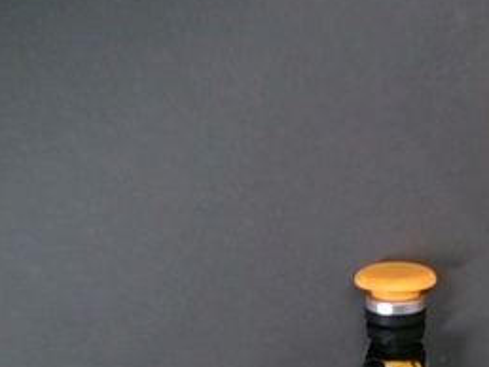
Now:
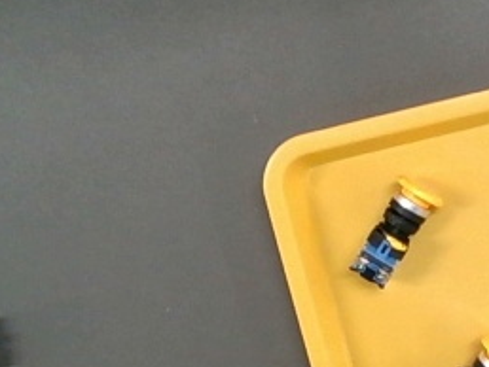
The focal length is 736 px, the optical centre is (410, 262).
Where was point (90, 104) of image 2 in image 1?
[209, 113]
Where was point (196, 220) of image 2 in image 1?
[433, 211]
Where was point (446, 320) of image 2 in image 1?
out of view
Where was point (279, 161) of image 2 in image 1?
out of view
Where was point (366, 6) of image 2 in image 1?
out of view
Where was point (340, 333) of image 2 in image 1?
out of view
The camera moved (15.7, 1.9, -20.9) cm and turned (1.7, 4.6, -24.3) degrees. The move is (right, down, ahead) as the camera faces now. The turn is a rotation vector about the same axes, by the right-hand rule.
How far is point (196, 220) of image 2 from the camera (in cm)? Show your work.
Match in image 1: (433, 211)
Lens distortion: small
Without the rotation = (433, 211) rotated by (-1.7, -4.6, 24.3) degrees = (390, 234)
Shift in x = 390 - 196 = 194 px
Pixels from centre = 390 - 410 = -20 px
Depth = (focal length · move right - pixels from centre · move ahead) / shift = (736 · 15.7 - (-20) · (-20.9)) / 194 = (11555.2 - 418) / 194 = 11137.2 / 194 = 57.4 cm
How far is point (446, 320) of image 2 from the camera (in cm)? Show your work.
Match in image 1: out of view, so can't triangulate
Depth by eye ≈ 57.2 cm
